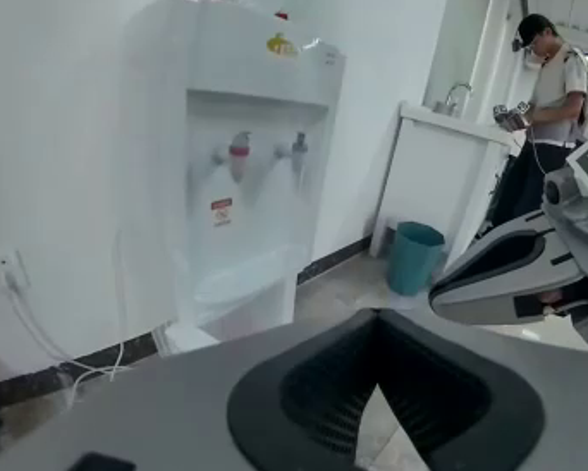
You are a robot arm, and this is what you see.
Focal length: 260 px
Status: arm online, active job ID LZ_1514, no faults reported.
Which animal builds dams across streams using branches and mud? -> Beavers build dams out of branches and mud.
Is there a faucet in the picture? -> Yes, there is.
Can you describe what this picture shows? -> A gripper camera looks out on a room with a white water dispenser against the wall, a bin by a counter, and someone in a cap standing at the right.
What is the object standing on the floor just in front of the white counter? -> It is a teal bin.
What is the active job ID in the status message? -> The active job ID is LZ_1514.
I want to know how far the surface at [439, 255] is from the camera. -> 98.2cm.
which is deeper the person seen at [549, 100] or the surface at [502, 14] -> That's the surface at [502, 14].
